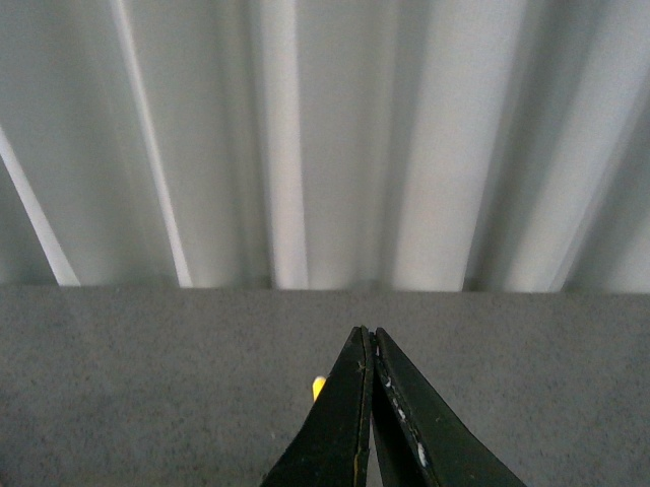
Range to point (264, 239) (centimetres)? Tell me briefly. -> The distance between the lens and point (264, 239) is 54.0cm.
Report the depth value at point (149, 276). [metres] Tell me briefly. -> The camera sees point (149, 276) at a depth of 0.594m.
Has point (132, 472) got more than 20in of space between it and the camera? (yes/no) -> No
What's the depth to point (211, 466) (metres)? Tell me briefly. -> Point (211, 466) sits 0.340m from the camera.
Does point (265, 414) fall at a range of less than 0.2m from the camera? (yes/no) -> No
